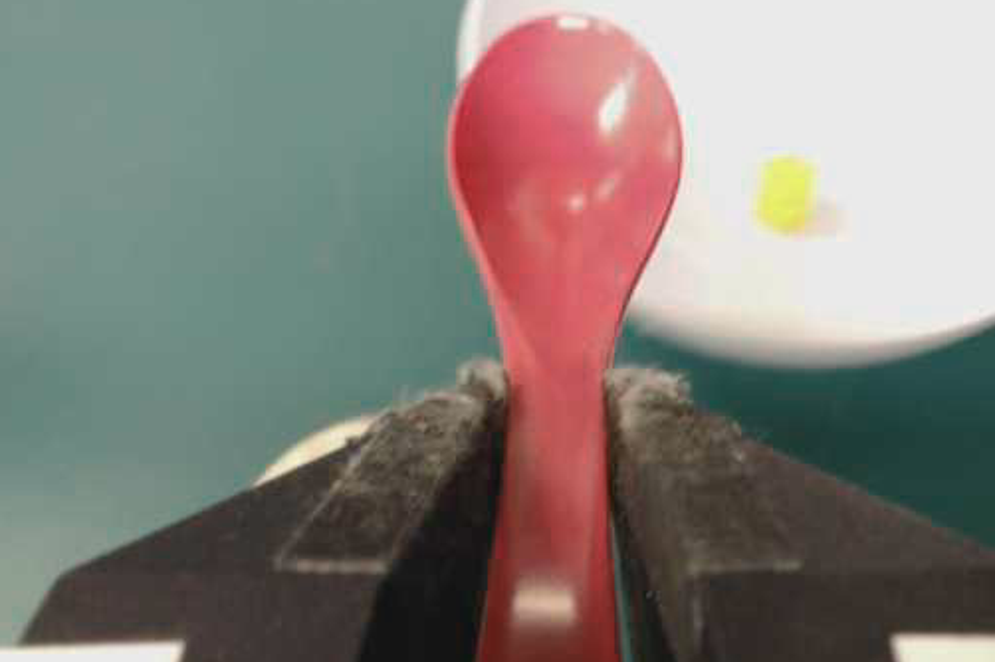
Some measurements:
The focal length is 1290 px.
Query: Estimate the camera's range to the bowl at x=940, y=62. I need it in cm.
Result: 33.3 centimeters, roughly.
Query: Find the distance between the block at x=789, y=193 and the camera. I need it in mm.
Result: It's about 315 millimeters away.
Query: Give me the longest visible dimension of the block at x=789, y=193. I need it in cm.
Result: Approximately 1.9 centimeters.
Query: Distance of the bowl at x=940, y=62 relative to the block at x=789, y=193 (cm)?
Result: The distance is about 5.8 centimeters.
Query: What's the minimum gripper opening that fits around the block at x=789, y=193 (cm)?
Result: My estimate is 1.4 centimeters.
